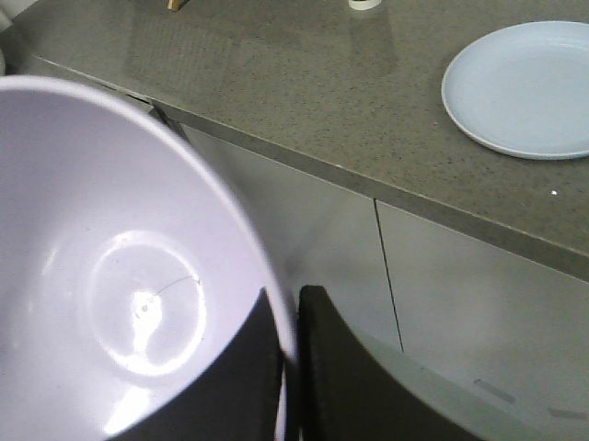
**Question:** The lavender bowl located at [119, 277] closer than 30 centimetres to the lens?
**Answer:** yes

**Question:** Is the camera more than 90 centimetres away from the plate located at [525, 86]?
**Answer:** no

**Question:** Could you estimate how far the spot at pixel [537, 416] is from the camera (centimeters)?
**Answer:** 80.9

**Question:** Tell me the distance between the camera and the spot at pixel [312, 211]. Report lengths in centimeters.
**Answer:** 69.7

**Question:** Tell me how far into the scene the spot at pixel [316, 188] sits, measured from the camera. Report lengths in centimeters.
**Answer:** 63.5

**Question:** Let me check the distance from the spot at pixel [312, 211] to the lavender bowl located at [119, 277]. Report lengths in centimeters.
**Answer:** 53.8

